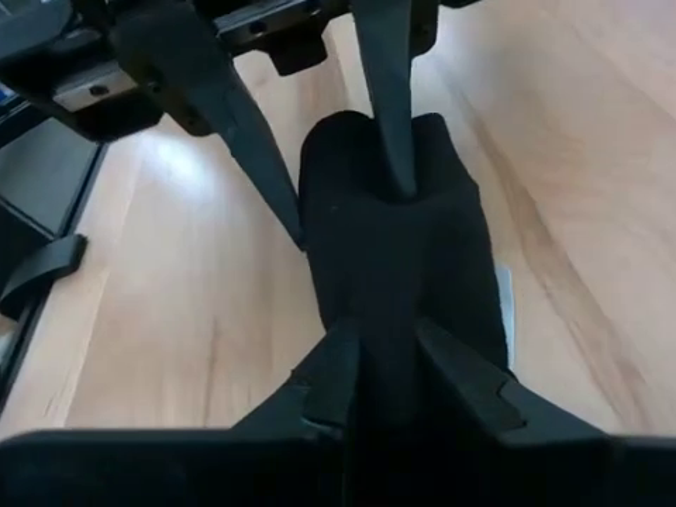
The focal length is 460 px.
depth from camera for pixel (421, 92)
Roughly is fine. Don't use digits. Seventeen centimetres.
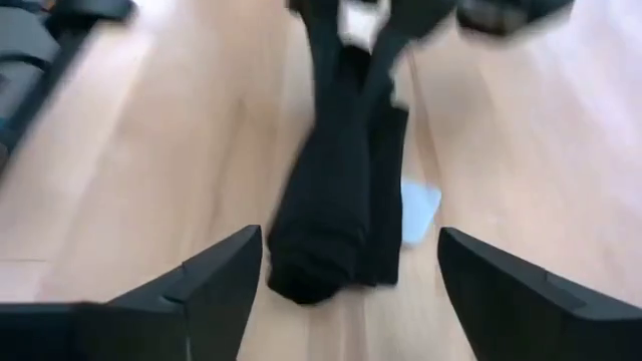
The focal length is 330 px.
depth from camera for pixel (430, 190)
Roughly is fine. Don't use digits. Eighteen centimetres.
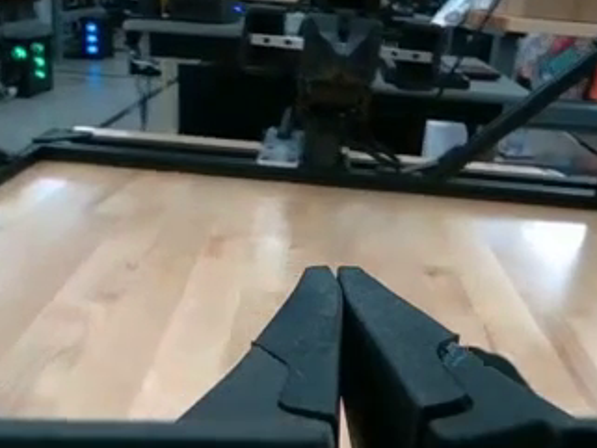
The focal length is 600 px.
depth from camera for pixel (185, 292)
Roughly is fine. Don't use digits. Forty-nine centimetres.
